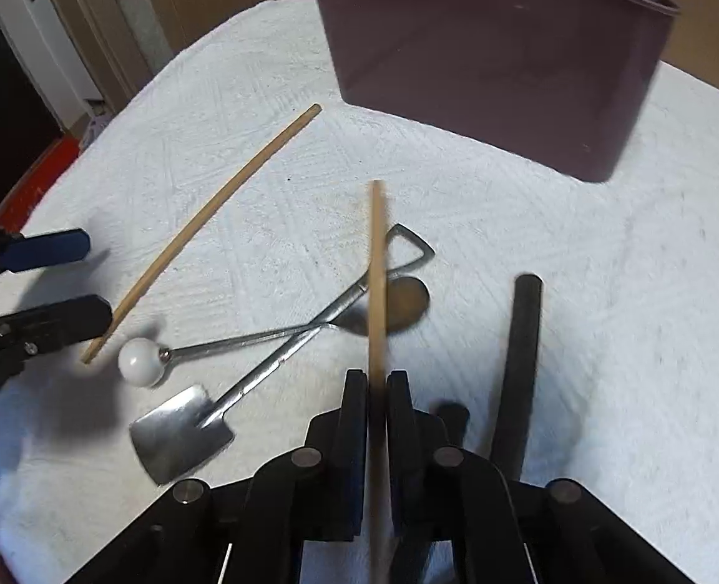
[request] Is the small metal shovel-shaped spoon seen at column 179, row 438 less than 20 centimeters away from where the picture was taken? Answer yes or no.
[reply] Yes.
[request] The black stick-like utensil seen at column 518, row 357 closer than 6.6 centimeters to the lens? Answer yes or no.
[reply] No.
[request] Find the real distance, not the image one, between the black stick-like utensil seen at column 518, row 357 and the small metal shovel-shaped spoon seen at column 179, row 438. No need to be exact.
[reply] Estimated: 14 centimeters.
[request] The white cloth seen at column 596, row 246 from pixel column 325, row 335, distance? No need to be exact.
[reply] approx 13 centimeters
